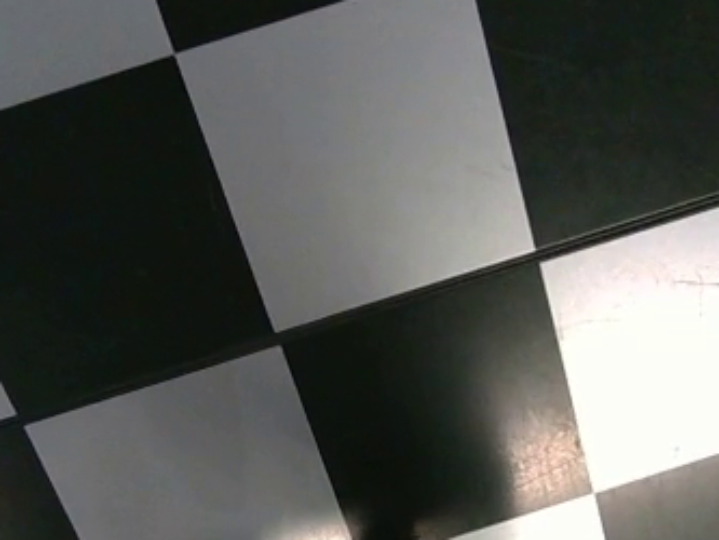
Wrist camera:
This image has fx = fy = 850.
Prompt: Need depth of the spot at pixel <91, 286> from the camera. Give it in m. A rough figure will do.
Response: It's about 0.10 metres away.

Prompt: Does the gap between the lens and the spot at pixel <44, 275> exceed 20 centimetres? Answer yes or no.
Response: no

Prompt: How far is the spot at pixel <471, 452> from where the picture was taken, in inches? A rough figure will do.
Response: I'd estimate 4 inches.

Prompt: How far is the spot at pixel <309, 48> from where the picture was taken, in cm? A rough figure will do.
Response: It's about 9 centimetres away.

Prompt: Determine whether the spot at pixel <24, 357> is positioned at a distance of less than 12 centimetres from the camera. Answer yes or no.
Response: yes

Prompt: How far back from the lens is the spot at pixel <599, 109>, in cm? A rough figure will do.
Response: Estimated at 10 centimetres.

